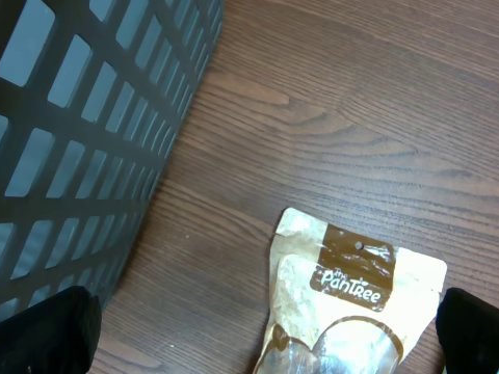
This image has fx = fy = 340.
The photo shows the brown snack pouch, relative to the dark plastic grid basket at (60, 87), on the right.
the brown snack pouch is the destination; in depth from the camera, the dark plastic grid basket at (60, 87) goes farther
